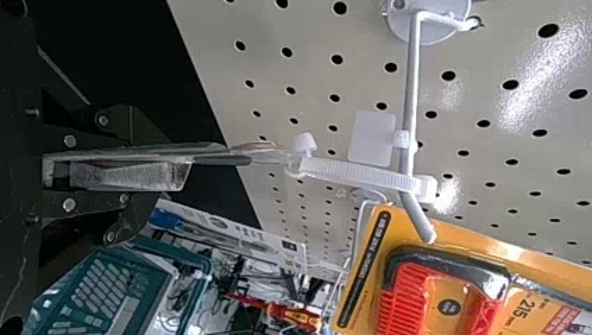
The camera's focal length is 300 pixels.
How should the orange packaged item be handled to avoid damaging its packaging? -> Grasp it gently by the edges.
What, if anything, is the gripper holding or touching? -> The gripper appears to be touching the end of a white plastic strap that is looped around a hook.
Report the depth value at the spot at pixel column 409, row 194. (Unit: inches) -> 3.3
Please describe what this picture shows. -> The picture shows a dark gripper beside a perforated white panel with hooks, a white plastic strap, an orange package containing a red and black item, and a teal basket-like object below.
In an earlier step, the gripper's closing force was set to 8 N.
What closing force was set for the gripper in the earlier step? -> The closing force was set to 8 N.
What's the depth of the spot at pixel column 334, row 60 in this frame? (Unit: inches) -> 6.7
